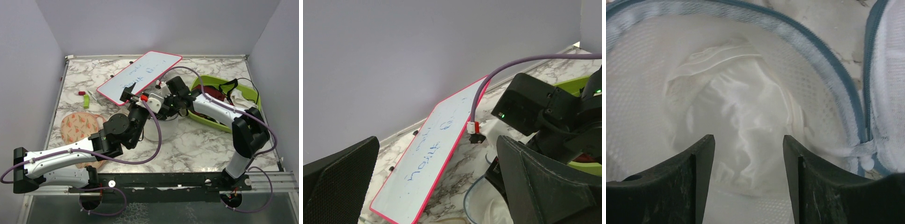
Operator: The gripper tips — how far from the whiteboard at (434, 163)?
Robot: Around 29.6 centimetres.
